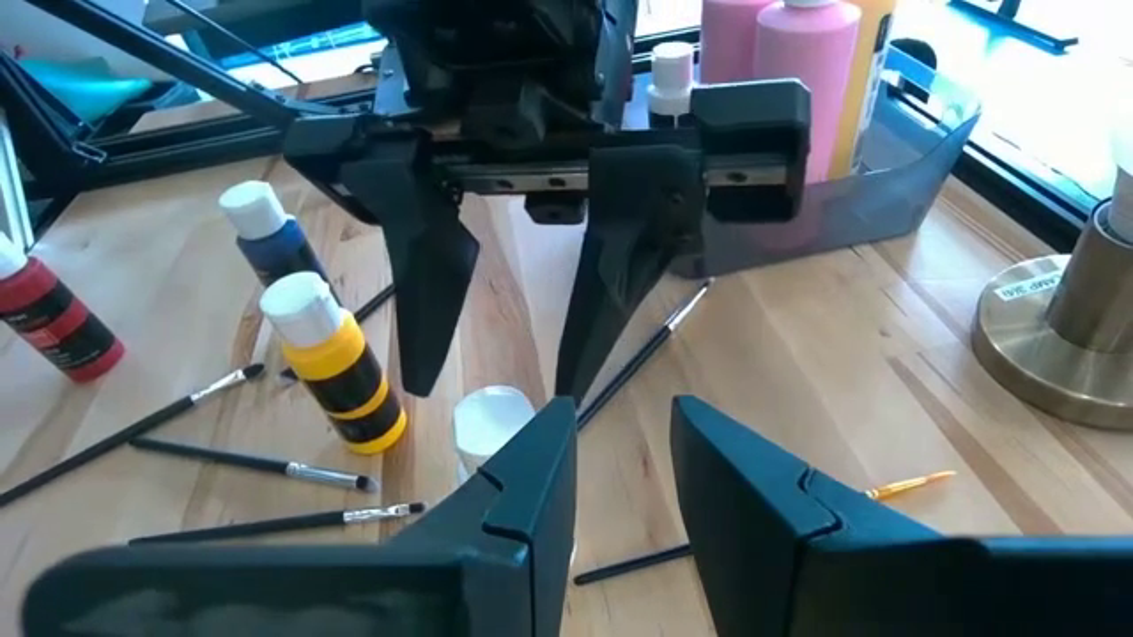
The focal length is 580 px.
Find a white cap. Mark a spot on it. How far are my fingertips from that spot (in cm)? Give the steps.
Where the fingertips would meet: at (634, 417), depth ≈ 10.9 cm
White cap: at (301, 308), depth ≈ 23.1 cm
Ahead = object depth − fingertip depth = 23.1 − 10.9 = 12.2 cm
Right of the fingertips ≈ -12.2 cm
Down from the fingertips ≈ -2.3 cm
Straight-line distance = √(ahead² + right² + down²) = √(12.2² + (-12.2)² + (-2.3)²) = 17.4 cm
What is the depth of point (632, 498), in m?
0.261
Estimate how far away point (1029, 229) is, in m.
0.359
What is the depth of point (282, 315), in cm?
23.0
